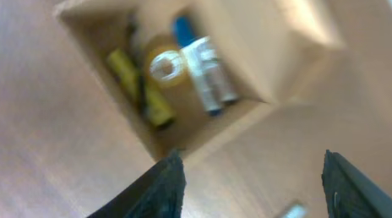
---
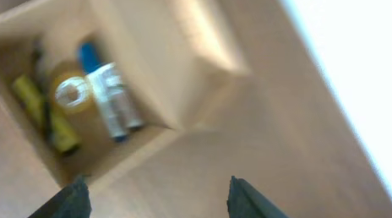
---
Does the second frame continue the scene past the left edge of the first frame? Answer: No
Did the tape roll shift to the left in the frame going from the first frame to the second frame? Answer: Yes
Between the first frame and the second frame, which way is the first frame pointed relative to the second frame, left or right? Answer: Left
